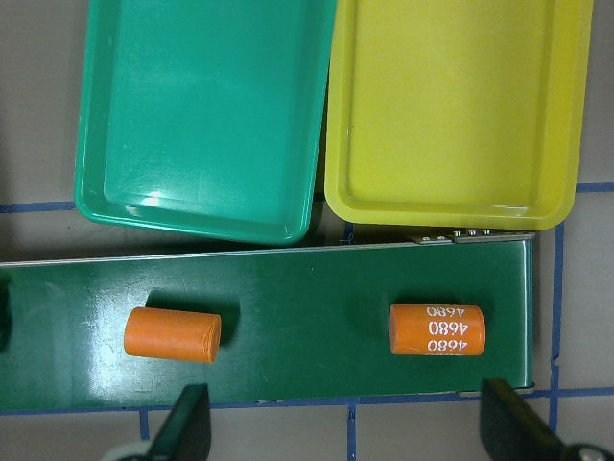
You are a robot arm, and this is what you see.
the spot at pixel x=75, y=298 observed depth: 43 cm
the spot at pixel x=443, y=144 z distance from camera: 49 cm
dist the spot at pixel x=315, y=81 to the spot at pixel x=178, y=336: 28 cm
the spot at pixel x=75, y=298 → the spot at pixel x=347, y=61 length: 36 cm
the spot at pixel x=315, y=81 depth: 46 cm
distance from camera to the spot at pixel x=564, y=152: 46 cm
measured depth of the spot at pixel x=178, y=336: 41 cm
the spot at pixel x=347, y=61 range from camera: 46 cm
